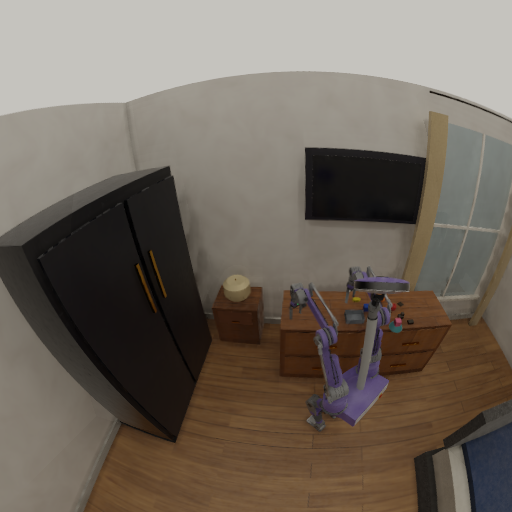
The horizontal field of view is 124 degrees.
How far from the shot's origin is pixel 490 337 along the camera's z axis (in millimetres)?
1982

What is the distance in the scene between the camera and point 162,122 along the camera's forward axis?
184.7cm

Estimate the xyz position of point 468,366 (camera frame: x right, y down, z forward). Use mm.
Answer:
(2521, 1311, 1777)

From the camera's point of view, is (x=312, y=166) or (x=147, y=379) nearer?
(x=147, y=379)

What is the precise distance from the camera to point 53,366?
112.2cm

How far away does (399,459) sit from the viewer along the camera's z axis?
1218 mm

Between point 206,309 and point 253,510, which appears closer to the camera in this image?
point 253,510

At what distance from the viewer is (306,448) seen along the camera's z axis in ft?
4.95

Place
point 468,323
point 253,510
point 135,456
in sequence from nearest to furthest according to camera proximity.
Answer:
1. point 253,510
2. point 135,456
3. point 468,323

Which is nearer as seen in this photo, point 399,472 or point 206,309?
point 399,472

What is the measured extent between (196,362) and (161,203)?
1559 millimetres

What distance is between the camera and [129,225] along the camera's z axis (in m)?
1.26

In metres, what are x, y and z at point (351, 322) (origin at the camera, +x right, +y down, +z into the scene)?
(0.778, 0.542, 1.770)

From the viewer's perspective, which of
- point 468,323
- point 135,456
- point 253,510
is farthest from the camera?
point 468,323

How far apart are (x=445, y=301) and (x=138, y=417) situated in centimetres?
355.6

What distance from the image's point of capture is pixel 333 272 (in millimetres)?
2404

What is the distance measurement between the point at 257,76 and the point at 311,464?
10.555ft

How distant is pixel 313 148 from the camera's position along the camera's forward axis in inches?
66.02

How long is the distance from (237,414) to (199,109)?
2776mm

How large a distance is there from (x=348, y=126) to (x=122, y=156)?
2069mm

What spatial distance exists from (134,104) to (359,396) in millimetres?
3018

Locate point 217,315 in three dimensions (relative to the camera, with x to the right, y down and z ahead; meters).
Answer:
(-0.409, 0.633, 2.441)

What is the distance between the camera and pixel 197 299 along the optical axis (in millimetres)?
2230
